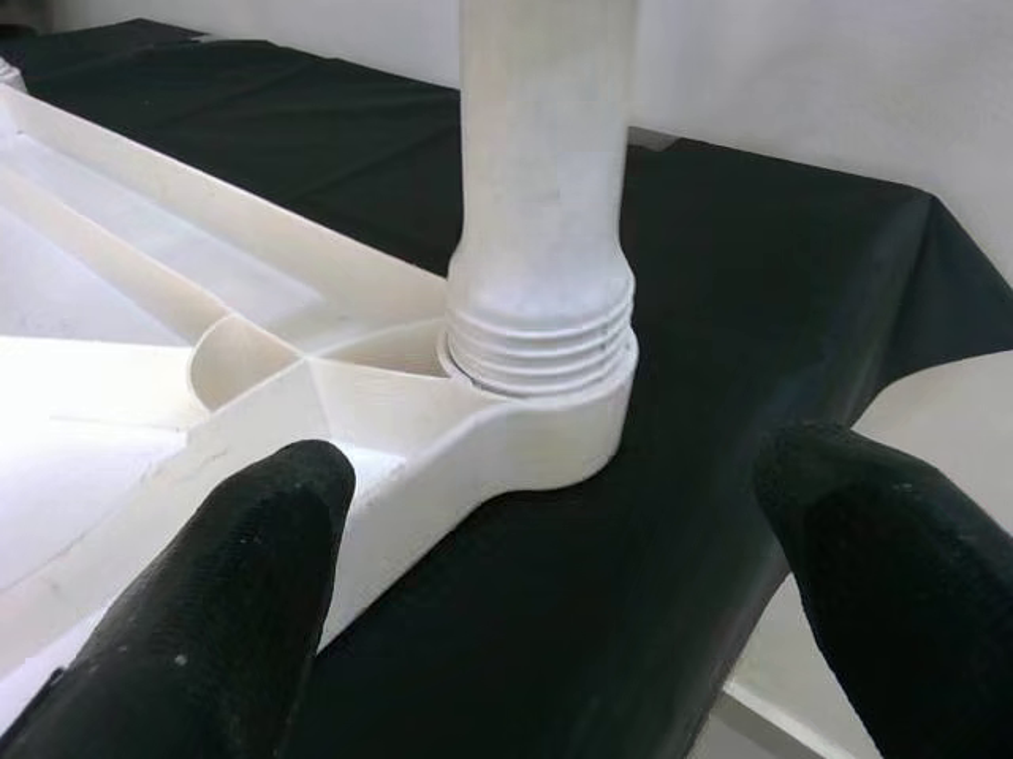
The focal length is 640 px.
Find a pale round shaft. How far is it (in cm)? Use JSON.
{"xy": [540, 272], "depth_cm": 15.7}
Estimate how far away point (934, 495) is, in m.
0.072
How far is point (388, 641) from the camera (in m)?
0.152
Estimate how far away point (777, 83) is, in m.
0.383
